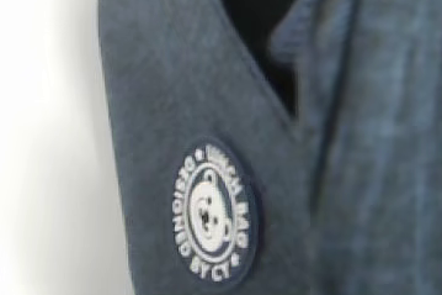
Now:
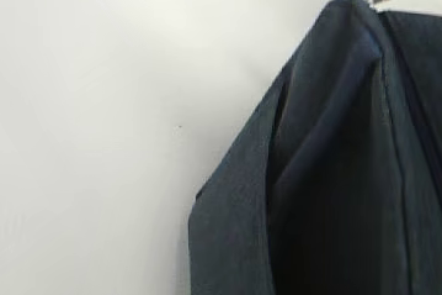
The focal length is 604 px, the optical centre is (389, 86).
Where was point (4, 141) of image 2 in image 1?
out of view
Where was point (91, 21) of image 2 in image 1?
out of view
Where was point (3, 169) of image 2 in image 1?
out of view
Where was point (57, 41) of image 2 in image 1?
out of view
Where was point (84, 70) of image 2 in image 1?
out of view
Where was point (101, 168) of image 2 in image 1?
out of view
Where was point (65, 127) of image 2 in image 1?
out of view
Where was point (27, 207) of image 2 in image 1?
out of view
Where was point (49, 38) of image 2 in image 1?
out of view
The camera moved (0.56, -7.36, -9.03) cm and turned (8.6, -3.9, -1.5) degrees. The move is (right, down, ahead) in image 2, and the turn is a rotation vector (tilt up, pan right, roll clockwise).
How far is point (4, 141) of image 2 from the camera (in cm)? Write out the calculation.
Match in image 1: out of view, so can't triangulate
Depth ≈ 38.0 cm
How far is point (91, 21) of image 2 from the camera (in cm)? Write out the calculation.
Match in image 1: out of view, so can't triangulate
Depth ≈ 45.1 cm
